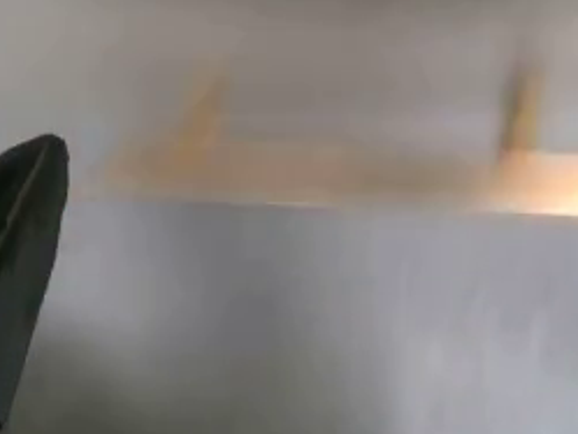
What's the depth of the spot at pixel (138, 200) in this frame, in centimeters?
65.2
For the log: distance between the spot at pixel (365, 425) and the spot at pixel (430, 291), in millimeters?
123
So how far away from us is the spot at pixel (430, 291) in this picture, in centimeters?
62.3
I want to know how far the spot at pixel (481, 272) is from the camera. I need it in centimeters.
61.7
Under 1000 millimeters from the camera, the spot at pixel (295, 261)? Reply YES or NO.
YES
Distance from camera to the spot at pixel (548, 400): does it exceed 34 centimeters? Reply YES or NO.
YES
